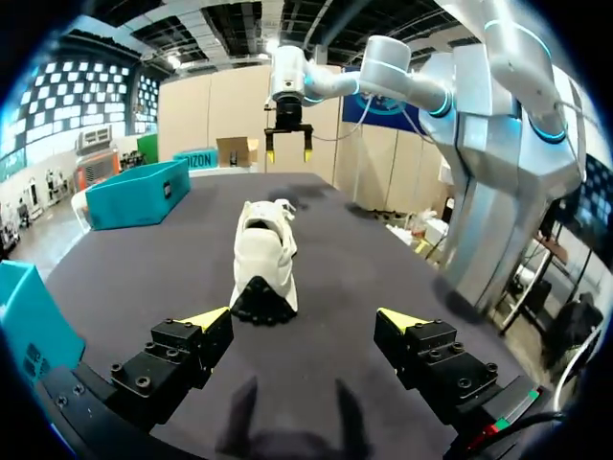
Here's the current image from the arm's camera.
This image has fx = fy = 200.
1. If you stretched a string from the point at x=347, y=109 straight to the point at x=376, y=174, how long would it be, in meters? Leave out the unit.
0.948
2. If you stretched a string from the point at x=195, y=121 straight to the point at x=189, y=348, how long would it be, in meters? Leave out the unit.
2.751
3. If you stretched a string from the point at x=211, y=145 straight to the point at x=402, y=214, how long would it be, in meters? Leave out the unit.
2.779
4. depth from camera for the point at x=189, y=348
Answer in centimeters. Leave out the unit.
6.1
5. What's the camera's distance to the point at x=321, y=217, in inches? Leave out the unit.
22.6
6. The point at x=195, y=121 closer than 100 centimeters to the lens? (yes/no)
No.
